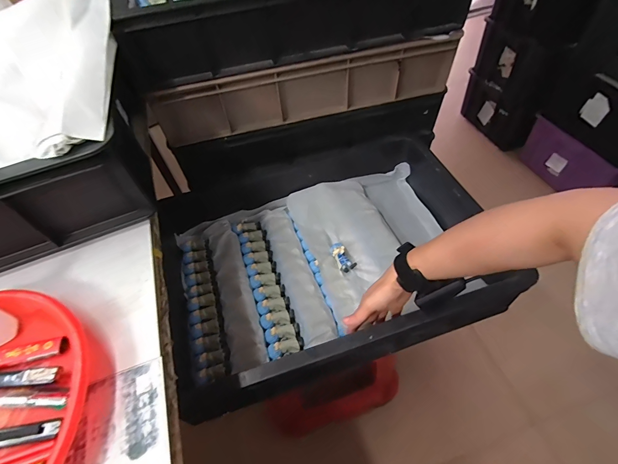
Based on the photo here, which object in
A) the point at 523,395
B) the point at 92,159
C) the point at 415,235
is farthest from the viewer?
the point at 523,395

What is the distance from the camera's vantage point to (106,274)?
0.389 m

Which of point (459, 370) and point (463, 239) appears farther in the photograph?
point (459, 370)

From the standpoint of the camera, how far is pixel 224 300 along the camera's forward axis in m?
0.615

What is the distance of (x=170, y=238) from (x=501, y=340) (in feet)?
2.920

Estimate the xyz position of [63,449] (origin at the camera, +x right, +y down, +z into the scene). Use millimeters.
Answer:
(-192, 170, 255)

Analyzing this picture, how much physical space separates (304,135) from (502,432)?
3.284 ft

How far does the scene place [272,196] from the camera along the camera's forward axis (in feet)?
2.395

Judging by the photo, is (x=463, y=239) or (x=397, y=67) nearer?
(x=463, y=239)

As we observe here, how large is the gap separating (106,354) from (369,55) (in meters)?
0.588

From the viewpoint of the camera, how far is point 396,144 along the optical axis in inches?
27.94

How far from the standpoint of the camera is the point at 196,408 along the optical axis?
0.496 metres

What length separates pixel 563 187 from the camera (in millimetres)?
1307

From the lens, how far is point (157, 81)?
0.534m

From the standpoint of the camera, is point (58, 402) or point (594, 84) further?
point (594, 84)

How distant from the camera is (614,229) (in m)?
0.232

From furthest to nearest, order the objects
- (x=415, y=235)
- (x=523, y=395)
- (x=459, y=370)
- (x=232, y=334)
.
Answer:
(x=459, y=370)
(x=523, y=395)
(x=415, y=235)
(x=232, y=334)

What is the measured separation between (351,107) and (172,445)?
61.3 cm

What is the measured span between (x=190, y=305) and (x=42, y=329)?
0.285 meters

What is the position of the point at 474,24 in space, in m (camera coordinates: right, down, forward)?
(0.841, -1.055, 1.660)

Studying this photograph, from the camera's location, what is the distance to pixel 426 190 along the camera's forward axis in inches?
28.05

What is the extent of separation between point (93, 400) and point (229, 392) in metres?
0.244

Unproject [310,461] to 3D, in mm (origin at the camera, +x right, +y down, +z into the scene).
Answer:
(3, 639, 911)
